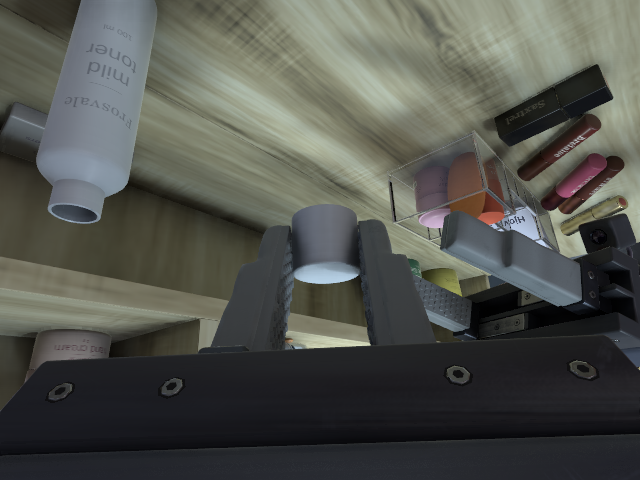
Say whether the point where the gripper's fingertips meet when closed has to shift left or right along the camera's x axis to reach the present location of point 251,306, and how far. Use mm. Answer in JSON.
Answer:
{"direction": "left", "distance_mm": 22}

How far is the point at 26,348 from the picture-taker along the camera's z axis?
0.958ft

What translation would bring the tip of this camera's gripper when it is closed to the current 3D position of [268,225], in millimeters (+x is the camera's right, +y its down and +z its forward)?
(-66, -20, 323)

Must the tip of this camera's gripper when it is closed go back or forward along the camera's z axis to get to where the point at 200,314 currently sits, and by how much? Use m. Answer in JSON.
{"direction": "forward", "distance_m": 0.090}

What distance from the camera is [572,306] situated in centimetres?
19.7

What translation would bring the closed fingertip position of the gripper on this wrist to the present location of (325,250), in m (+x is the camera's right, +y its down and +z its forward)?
(0.000, 0.002, -0.020)

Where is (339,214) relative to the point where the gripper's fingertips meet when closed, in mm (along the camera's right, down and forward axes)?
(5, -11, -13)

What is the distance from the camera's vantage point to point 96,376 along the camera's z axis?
7.5 cm

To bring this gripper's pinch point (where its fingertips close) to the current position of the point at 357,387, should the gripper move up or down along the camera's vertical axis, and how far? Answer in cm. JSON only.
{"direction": "down", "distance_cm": 2.3}

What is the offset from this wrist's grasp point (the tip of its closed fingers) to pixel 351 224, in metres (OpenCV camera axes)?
(0.010, -0.008, -0.011)

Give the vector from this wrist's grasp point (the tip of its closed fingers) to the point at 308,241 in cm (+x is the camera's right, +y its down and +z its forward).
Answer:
(-0.7, -0.1, -1.6)

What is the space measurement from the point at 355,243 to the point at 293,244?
2.4cm

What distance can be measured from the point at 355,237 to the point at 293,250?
2.5cm

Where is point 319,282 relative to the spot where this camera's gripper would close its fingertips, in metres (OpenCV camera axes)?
(-0.003, 0.016, 0.001)

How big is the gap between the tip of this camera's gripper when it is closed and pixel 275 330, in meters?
0.06

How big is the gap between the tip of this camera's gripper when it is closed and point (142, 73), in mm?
126

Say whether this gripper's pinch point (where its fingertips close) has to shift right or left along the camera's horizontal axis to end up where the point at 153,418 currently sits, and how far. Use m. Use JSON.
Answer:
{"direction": "left", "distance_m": 0.030}

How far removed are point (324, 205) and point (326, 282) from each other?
34mm

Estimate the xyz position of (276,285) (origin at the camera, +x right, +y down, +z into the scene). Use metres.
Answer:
(-0.013, 0.014, 0.121)

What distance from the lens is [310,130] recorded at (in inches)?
12.66
